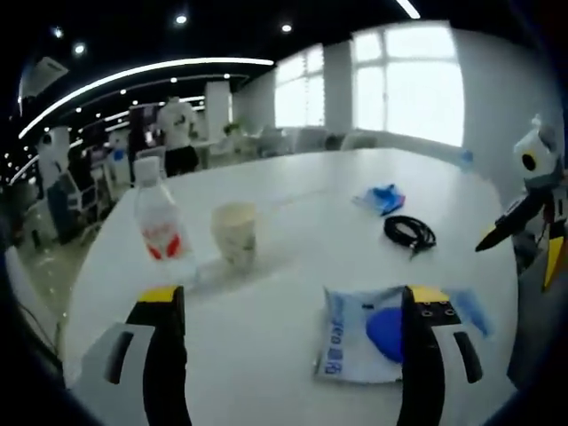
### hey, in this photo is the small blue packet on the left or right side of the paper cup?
right

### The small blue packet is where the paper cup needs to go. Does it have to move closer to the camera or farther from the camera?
farther

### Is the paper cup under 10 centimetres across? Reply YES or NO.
YES

